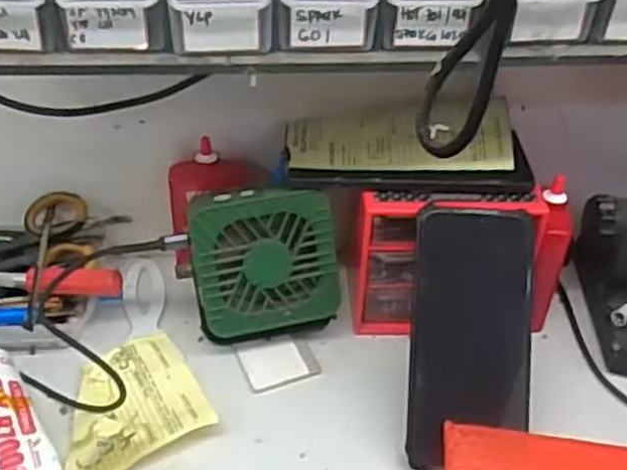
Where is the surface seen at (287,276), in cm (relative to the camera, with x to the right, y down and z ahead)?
(-1.8, 2.9, 53.8)

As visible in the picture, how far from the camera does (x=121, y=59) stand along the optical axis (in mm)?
406

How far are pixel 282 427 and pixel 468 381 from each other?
0.126 m

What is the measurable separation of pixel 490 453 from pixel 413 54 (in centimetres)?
24.4

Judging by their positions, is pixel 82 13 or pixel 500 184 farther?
pixel 500 184

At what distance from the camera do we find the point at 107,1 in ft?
1.278

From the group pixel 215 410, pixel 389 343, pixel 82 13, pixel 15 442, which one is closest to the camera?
pixel 82 13

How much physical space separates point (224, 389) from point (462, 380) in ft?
0.534

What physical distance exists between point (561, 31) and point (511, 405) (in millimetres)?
232

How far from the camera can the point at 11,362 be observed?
51.7 centimetres

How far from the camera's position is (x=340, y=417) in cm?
51.8

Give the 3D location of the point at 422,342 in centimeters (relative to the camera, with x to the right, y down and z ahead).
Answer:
(7.1, 7.0, 49.8)

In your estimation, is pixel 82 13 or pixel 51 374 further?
pixel 51 374

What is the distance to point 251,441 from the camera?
1.663 ft

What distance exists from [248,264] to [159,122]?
132 millimetres

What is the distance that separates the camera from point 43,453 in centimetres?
46.9

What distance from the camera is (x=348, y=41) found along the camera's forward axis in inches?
16.22

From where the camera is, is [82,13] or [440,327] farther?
[440,327]

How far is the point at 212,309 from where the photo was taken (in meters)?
0.533

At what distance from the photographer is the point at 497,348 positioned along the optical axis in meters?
0.497

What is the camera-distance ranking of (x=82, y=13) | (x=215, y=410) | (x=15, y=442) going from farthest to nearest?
(x=215, y=410)
(x=15, y=442)
(x=82, y=13)

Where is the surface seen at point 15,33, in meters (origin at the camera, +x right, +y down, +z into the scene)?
(-0.153, -0.103, 0.396)

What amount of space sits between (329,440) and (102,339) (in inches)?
7.12
